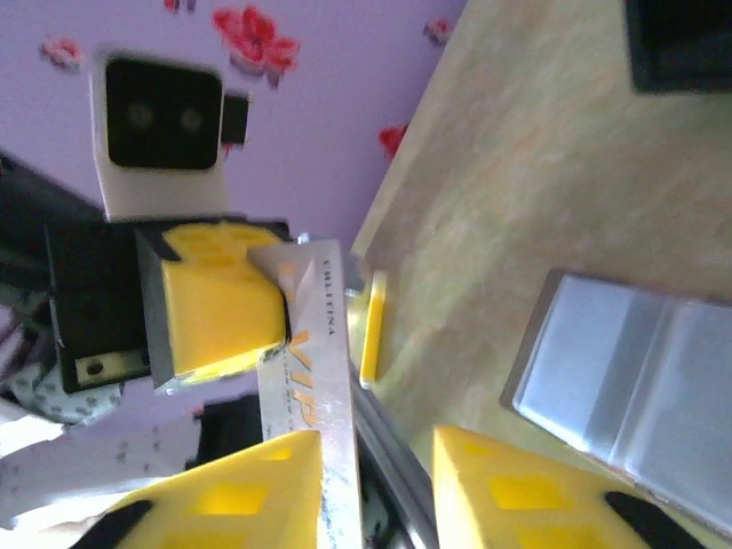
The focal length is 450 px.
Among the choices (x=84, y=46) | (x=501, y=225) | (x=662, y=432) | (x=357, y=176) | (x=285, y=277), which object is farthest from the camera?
(x=357, y=176)

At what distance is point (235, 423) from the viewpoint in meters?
0.380

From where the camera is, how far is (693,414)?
20.7cm

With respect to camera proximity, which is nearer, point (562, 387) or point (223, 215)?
point (223, 215)

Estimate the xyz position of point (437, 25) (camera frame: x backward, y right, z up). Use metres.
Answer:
(-0.674, 0.104, 0.380)

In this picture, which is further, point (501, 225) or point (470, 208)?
point (470, 208)

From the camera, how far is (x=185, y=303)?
0.414 feet

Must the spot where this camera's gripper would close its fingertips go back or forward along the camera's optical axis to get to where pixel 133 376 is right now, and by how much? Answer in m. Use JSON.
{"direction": "forward", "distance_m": 0.086}

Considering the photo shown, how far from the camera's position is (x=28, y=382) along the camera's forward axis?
0.255 metres

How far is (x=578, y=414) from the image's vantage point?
0.836 ft

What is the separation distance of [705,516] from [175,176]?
0.266 m

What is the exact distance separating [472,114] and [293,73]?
0.285 m

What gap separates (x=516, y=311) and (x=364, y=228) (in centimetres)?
33.0

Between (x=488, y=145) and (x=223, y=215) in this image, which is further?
(x=488, y=145)

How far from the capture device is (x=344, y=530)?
0.115 m

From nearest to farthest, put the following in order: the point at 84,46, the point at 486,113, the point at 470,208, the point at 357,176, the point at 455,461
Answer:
the point at 455,461 → the point at 470,208 → the point at 486,113 → the point at 84,46 → the point at 357,176

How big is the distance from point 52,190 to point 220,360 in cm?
16.0

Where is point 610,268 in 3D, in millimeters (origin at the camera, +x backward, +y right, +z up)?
(-279, 152, 5)

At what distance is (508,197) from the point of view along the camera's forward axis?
0.387m

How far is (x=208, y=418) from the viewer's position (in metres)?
0.384

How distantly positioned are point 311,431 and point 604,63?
37.5 cm

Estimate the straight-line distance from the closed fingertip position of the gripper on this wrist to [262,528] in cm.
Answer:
3.9

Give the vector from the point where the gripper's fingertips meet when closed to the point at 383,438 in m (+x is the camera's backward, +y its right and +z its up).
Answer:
(-0.331, 0.012, -0.119)

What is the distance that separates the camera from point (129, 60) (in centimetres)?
15.2

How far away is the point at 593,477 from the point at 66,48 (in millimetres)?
684

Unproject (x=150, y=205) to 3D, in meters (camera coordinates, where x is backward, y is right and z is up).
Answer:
(-0.172, -0.085, 0.027)

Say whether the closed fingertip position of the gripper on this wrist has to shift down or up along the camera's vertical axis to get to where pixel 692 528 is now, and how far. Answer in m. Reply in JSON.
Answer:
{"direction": "down", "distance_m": 0.077}
